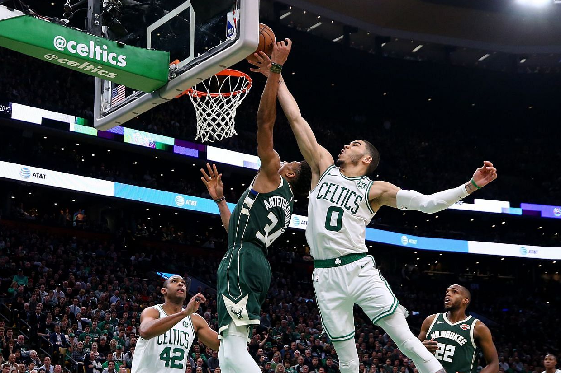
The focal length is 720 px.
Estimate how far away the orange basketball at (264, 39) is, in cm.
616.4
